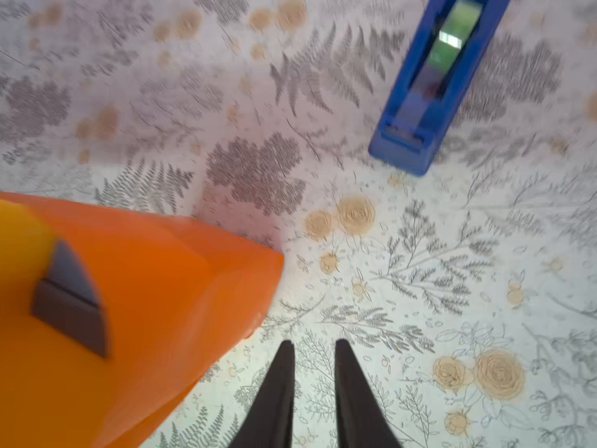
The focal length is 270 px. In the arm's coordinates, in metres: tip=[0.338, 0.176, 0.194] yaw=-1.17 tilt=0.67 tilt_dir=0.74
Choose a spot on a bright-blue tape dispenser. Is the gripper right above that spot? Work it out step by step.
Bright-blue tape dispenser: at (440, 77)
Where the gripper would land: (357, 286)
Offset right in the picture ≈ 0.077 m
Offset up in the picture ≈ 0.162 m
Picture right, in the arm's axes = (cos(yaw), sin(yaw)) = (cos(-1.17), sin(-1.17)) = (0.390, -0.921)
Picture up, in the arm's axes = (-sin(yaw), cos(yaw)) = (0.921, 0.390)
Move = offset right × picture right + offset up × picture up = 0.077 × (0.390, -0.921) + 0.162 × (0.921, 0.390) = (0.179, -0.008) m
Goal = tip + move = (0.338, 0.176) + (0.179, -0.008) = (0.517, 0.168) m
Length of the move = √(0.179² + (-0.008)²) = 0.179 m
Lined up (within 0.02 m)? 0.179 ≥ 0.02, so no
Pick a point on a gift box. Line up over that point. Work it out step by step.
Gift box: at (71, 302)
Where the gripper would land: (357, 286)
Offset right in the picture ≈ -0.187 m
Offset up in the picture ≈ 0.001 m
Picture right, in the arm's axes = (cos(yaw), sin(yaw)) = (cos(-1.17), sin(-1.17)) = (0.390, -0.921)
Picture up, in the arm's axes = (-sin(yaw), cos(yaw)) = (0.921, 0.390)
Move = offset right × picture right + offset up × picture up = -0.187 × (0.390, -0.921) + 0.001 × (0.921, 0.390) = (-0.072, 0.173) m
Goal = tip + move = (0.338, 0.176) + (-0.072, 0.173) = (0.266, 0.349) m
Length of the move = √((-0.072)² + 0.173²) = 0.187 m
Lined up already (within 0.02 m)? 0.187 ≥ 0.02, so no
